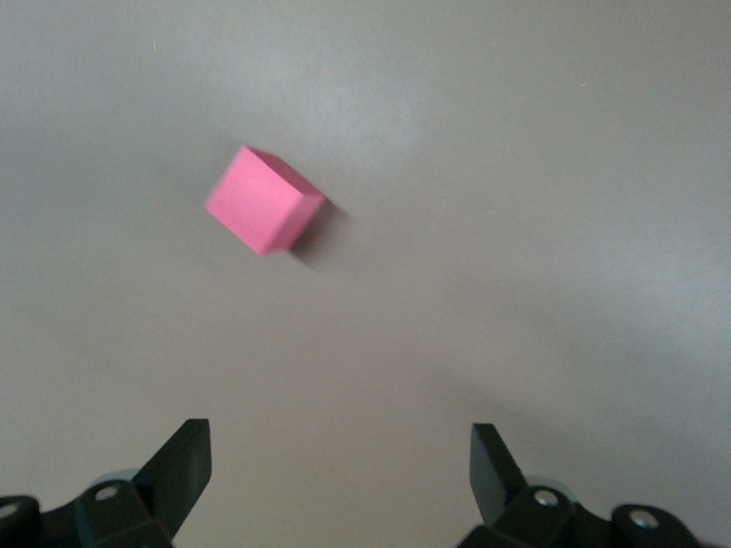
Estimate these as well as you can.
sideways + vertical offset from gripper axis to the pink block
left by 70 millimetres and up by 106 millimetres
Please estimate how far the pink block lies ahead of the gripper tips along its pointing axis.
181 millimetres
